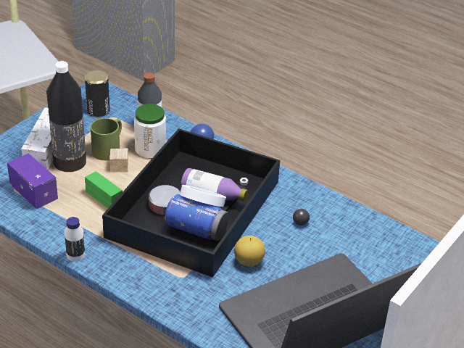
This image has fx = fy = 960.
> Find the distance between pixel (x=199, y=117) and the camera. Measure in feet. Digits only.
13.3
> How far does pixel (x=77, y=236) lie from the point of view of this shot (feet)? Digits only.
7.4
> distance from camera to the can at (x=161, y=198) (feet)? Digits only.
8.0
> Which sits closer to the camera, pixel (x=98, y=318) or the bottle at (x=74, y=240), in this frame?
bottle at (x=74, y=240)
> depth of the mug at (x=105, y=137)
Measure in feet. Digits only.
8.4
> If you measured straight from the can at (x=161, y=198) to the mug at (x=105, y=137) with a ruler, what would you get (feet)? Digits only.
0.8
